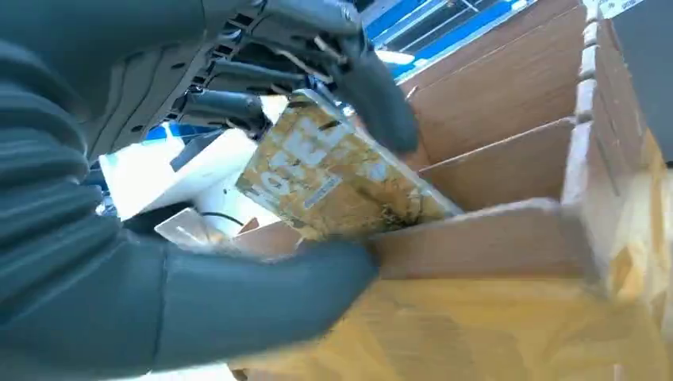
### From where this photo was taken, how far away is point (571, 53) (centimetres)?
15.1cm

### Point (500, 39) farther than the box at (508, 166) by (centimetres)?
8.0cm

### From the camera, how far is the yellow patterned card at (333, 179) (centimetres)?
8.9cm

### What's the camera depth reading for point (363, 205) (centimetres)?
9.1cm

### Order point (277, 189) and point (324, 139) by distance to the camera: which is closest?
point (324, 139)

